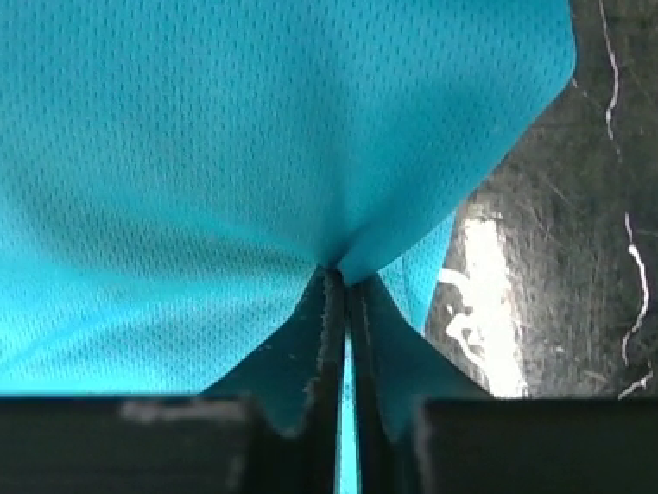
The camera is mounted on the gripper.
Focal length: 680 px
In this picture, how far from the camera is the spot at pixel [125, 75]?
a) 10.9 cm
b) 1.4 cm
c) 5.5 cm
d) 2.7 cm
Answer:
a
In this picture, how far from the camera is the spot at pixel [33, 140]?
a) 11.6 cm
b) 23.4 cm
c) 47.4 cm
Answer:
a
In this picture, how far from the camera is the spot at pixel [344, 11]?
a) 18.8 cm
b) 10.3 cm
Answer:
b
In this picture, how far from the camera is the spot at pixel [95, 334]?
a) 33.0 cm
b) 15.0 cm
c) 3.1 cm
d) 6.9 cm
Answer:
b
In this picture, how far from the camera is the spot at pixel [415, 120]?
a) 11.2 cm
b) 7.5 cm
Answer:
a
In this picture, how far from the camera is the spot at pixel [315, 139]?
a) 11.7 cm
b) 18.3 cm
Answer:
a
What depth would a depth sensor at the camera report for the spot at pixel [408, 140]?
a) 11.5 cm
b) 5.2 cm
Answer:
a
